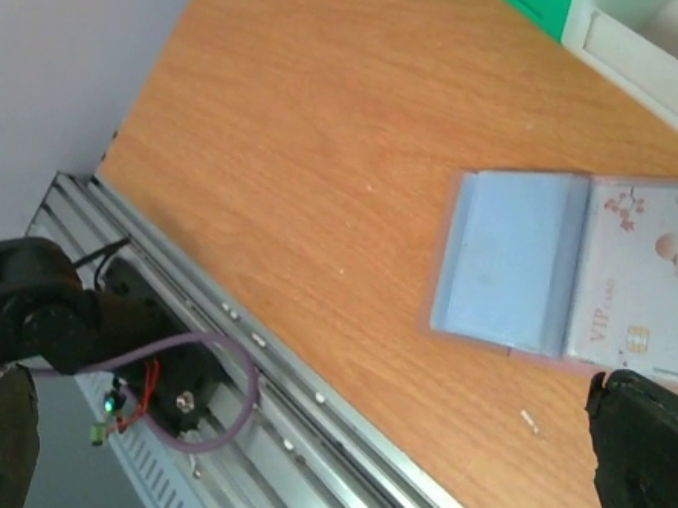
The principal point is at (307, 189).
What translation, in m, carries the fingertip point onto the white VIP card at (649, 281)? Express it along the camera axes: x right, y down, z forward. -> (0.161, 0.010, 0.185)
